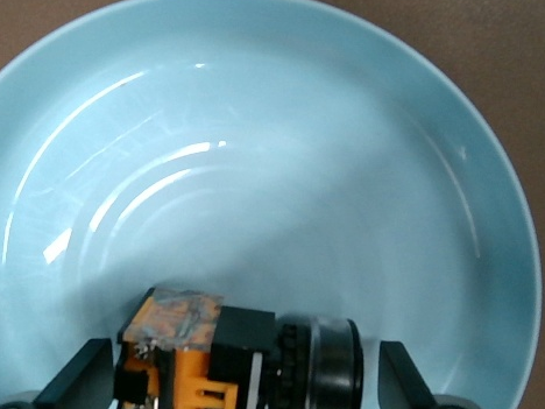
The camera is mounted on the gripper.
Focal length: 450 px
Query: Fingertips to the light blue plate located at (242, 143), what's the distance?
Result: Roughly 3 inches.
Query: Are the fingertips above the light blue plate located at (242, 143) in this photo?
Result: No.
